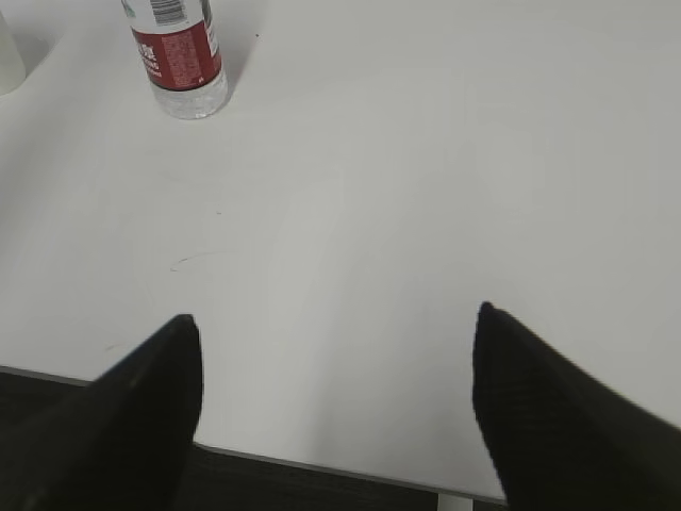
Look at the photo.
Operator: Tell me how far into the scene the spot at pixel x=455, y=319 sits, measured from the camera. Measure in centimetres. Leave out the unit.
Robot: 35.9
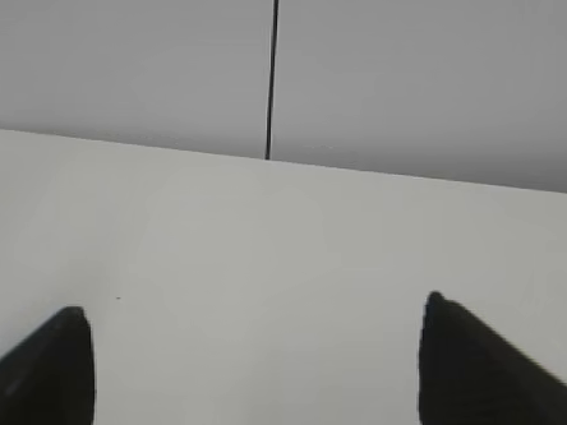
Operator: Tell me how far into the scene the spot at pixel x=102, y=63 sits, measured from the camera. Measure in centimetres. Leave out the unit.
Robot: 59.4
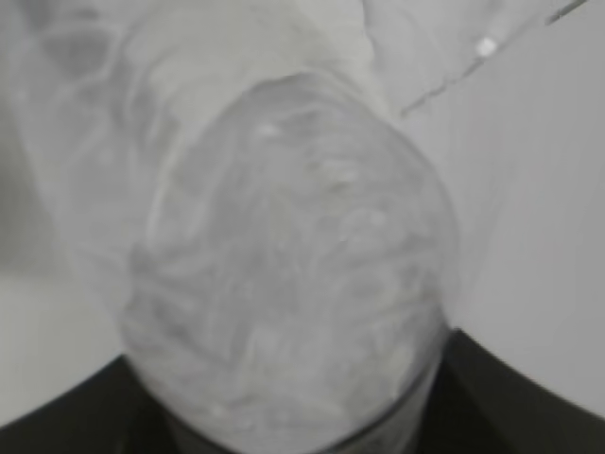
Operator: Tell me how far into the scene the spot at pixel x=498, y=385 sits, measured from the camera. Measure in centimetres. Leave out the unit.
Robot: 7.2
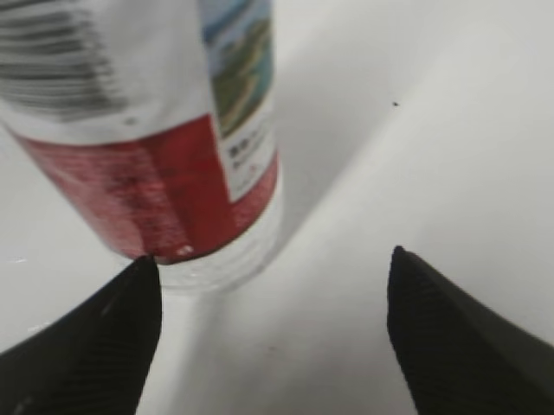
Operator: Tell me how far into the scene the spot at pixel x=327, y=59 sits, measured from the camera. Measure in centimetres. Leave out the unit.
Robot: 22.4
